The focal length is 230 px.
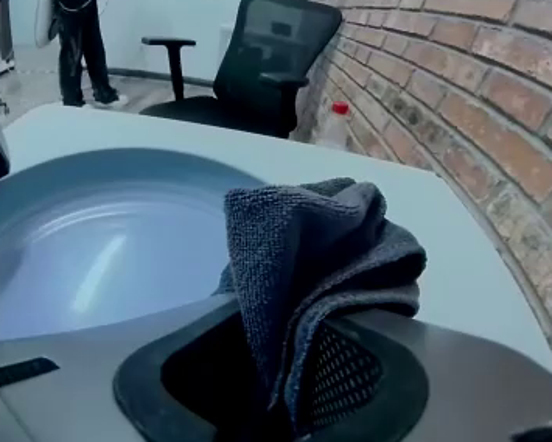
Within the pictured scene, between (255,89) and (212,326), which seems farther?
(255,89)

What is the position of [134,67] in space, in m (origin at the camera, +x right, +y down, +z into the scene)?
(-1.532, -1.566, 1.918)

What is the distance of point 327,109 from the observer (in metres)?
0.84

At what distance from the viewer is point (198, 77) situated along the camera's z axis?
6.805 feet

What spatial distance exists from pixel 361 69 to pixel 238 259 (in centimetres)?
73.7

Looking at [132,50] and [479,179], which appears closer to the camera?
[479,179]

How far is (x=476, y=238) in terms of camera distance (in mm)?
239

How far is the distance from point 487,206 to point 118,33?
2.97m

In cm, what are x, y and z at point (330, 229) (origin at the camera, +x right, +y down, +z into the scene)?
(2.1, 0.4, 9.2)

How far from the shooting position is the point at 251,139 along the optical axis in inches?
10.17

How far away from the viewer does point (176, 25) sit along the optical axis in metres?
1.66

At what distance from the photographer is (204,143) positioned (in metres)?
0.23

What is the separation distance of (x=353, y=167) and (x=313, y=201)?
209 millimetres

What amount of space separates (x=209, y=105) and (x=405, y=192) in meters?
0.97

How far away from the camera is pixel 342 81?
71.4 centimetres

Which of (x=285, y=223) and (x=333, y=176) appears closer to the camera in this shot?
(x=285, y=223)

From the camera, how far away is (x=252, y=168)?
225 mm

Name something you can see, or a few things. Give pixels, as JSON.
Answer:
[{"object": "cloth", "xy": [313, 243]}]
